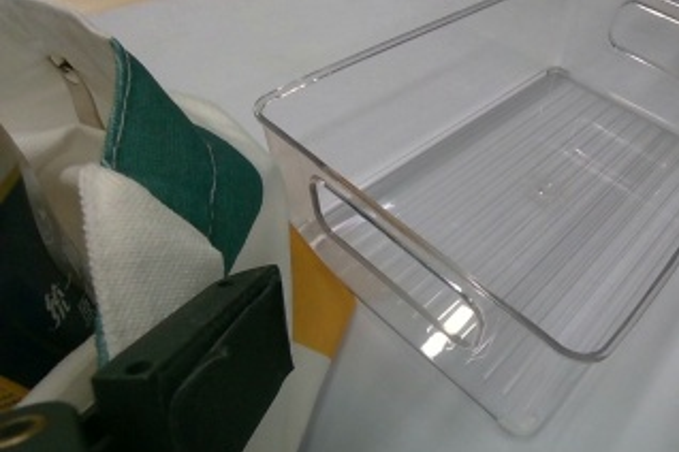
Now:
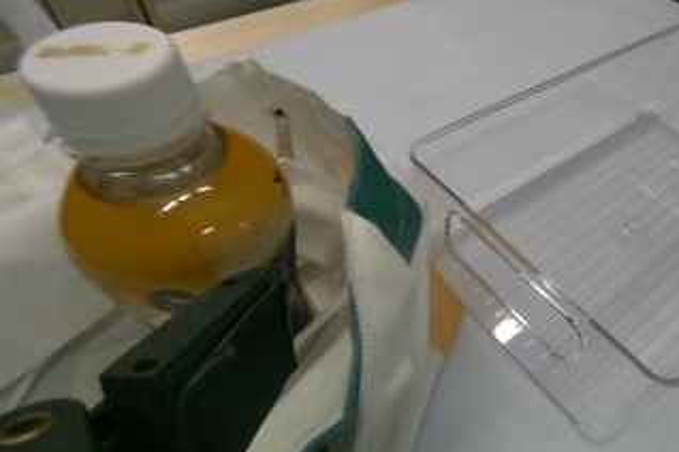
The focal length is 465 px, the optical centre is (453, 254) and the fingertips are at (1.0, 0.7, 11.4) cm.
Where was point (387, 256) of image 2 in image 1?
[159, 226]
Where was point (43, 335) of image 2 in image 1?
out of view
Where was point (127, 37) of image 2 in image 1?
out of view
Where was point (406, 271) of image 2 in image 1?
[201, 247]
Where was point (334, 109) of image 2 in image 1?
[95, 33]
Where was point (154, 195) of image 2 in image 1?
out of view
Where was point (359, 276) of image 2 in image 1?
[102, 257]
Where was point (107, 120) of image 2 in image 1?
out of view
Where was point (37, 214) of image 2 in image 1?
out of view
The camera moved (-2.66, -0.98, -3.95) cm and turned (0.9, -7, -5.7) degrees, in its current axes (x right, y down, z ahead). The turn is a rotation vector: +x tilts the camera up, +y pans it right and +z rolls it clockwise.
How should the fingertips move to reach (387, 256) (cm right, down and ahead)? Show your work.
Match in image 1: (159, 226)
Lens distortion: small
Corrected for the turn = (159, 226) rotated by (-0.9, 7, 5.7) degrees = (237, 210)
Parallax in x = 237 − 387 = -150 px
Pixels from centre = 237 − 453 = -216 px
Depth = (focal length × move right − pixels from centre × move ahead) ÷ parallax = (465 × (-2.66) − (-216) × (-3.95)) ÷ (-150) = (-1236.9 − 853.2) ÷ (-150) = -2090.1 ÷ (-150) = 13.9 cm
Right of the camera = (x − centre x) × depth ÷ focal length = (387 − 453) × 13.9 ÷ 465 = -2.0 cm
Down from the camera = (y − centre y) × depth ÷ focal length = (256 − 254) × 13.9 ÷ 465 = 0.1 cm
From the fingertips = (right, down, depth) − fingertips = (-2.0, 0.1, 13.9) − (1.0, 0.7, 11.4) = (-3.0, -0.6, 2.5) cm
Would the fingertips close on that exact spot? no
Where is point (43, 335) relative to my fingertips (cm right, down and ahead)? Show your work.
Match in image 1: out of view, so can't triangulate
Depth ≈ 17.9 cm
Right of the camera = (x − centre x) × depth ÷ focal length = (43 − 453) × 17.9 ÷ 465 = -15.8 cm
Down from the camera = (y − centre y) × depth ÷ focal length = (335 − 254) × 17.9 ÷ 465 = 3.1 cm
From the fingertips = (right, down, depth) − fingertips = (-15.8, 3.1, 17.9) − (1.0, 0.7, 11.4) = (-16.8, 2.4, 6.5) cm
Would the fingertips close on that exact spot? no
